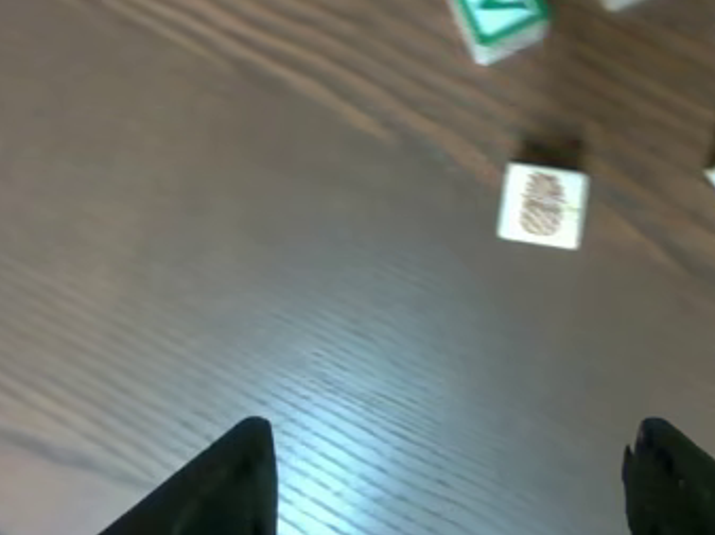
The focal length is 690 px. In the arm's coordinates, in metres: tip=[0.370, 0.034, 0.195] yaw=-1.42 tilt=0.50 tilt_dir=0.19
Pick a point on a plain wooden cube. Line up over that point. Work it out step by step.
Plain wooden cube: at (542, 209)
Spot straight below the gripper: (452, 316)
Offset right in the picture ~ 0.034 m
Offset up in the picture ~ 0.044 m
Picture right, in the arm's axes = (cos(yaw), sin(yaw)) = (cos(-1.42), sin(-1.42)) = (0.150, -0.989)
Picture up, in the arm's axes = (-sin(yaw), cos(yaw)) = (0.989, 0.150)
Move = offset right * picture right + offset up * picture up = 0.034 * (0.150, -0.989) + 0.044 * (0.989, 0.150) = (0.049, -0.027) m
Target = tip + move = (0.370, 0.034) + (0.049, -0.027) = (0.419, 0.007) m
Distance to move = sqrt(0.049**2 + (-0.027)**2) = 0.056 m
Already lined up (within 0.02 m)? 0.056 >= 0.02, so no
